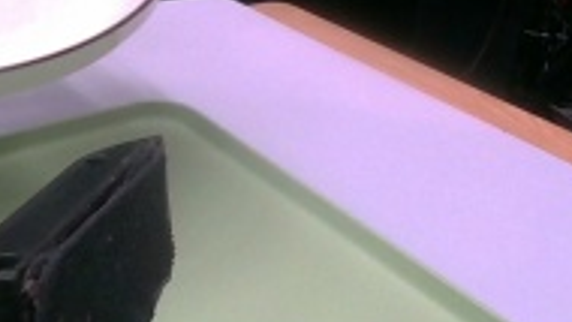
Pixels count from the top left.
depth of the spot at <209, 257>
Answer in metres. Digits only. 0.364
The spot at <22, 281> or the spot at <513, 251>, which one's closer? spot at <22, 281>
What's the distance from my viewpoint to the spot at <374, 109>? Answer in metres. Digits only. 0.543
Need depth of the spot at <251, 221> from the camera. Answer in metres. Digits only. 0.395
